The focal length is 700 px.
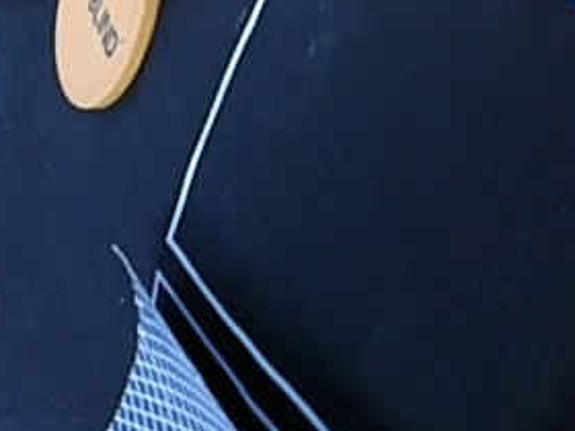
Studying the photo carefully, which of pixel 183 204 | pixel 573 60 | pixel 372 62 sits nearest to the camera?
pixel 573 60

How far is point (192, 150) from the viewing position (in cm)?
12.3

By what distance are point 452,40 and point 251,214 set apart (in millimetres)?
45

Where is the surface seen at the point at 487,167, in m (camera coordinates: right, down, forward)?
(0.022, -0.006, 0.075)

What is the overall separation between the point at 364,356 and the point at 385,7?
0.04 metres

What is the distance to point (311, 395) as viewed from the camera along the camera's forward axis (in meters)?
0.10

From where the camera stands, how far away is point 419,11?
82 millimetres

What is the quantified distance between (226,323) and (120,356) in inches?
1.77

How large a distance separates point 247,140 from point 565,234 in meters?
0.06

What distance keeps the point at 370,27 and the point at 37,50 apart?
12.5 cm

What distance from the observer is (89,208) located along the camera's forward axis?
0.517ft

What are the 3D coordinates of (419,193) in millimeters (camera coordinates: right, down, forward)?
(16, -3, 82)

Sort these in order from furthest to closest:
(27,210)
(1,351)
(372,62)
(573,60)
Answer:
1. (1,351)
2. (27,210)
3. (372,62)
4. (573,60)

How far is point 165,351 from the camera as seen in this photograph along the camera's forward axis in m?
0.12

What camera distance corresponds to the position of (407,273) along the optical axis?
0.275ft

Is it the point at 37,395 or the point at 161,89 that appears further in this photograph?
the point at 37,395

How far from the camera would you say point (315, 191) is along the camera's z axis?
98 millimetres

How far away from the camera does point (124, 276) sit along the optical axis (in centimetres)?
14.5

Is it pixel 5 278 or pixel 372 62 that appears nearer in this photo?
pixel 372 62

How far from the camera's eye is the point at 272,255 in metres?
0.10

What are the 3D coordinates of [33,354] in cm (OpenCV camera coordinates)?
(-7.4, 3.8, 19.0)
